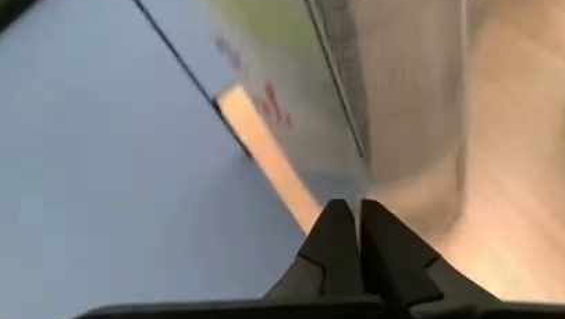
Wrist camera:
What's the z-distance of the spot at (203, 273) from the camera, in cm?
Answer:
22.1cm
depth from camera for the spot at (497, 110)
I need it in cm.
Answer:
17.0cm
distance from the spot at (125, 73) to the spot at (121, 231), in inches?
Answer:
5.0in
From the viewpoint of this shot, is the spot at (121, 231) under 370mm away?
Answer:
Yep
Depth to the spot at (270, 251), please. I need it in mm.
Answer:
214mm
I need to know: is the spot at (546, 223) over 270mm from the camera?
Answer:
Nope
